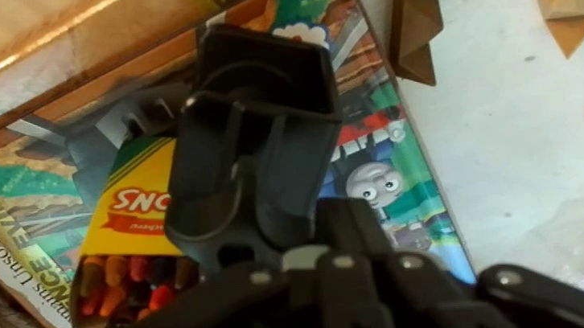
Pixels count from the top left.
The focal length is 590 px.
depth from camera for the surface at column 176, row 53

Depth: 25.5 cm.

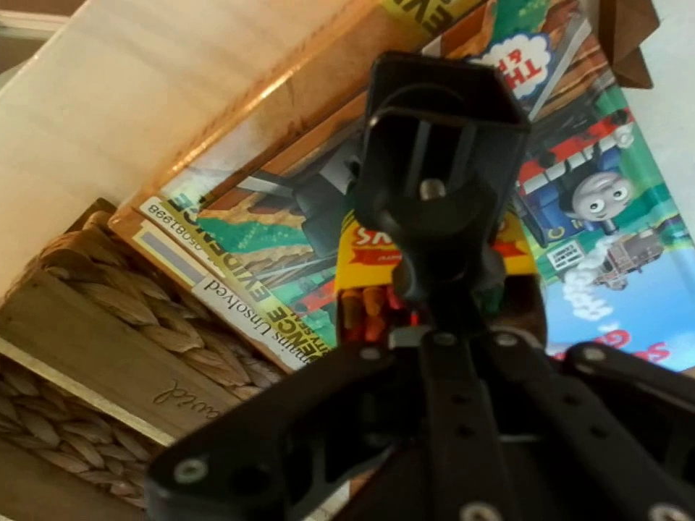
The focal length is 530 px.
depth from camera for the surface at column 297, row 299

Depth: 31.3 cm.

